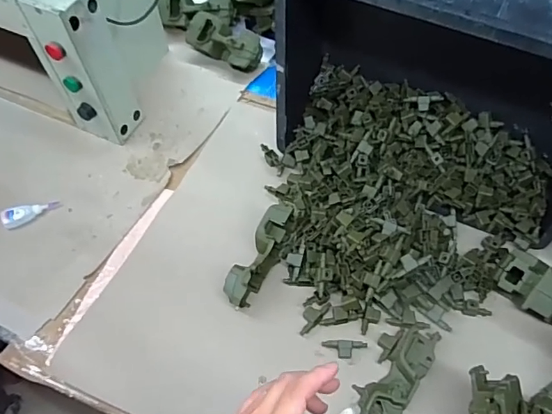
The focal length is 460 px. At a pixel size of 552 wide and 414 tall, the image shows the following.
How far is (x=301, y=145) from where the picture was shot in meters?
0.890

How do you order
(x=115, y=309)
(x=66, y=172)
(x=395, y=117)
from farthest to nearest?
1. (x=66, y=172)
2. (x=395, y=117)
3. (x=115, y=309)

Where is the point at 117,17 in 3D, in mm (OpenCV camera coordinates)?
(-303, -363, 951)

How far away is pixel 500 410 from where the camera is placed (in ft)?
1.689

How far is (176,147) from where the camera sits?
0.955m

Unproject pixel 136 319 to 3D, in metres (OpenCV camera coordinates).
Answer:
(-0.222, 0.181, 0.750)

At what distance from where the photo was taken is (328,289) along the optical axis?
29.05 inches

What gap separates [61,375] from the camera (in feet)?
2.312

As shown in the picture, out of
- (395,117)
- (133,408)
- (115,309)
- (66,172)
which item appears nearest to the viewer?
(133,408)

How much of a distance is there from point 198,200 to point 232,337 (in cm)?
25.5

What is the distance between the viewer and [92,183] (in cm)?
92.8

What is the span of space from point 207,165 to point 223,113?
16.2 centimetres

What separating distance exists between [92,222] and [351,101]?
525mm

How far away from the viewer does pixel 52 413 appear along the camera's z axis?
1.405 m

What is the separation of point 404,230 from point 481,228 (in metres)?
0.167

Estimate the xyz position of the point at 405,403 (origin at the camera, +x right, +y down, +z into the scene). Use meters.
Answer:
(0.184, 0.279, 0.631)

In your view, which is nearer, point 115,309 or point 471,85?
point 115,309

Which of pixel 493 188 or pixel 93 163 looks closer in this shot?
pixel 493 188

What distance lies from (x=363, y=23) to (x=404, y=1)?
271mm

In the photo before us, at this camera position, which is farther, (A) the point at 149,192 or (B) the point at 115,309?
(A) the point at 149,192

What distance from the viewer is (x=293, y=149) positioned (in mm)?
895

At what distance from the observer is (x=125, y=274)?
2.608 ft

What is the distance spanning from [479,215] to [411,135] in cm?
19.0
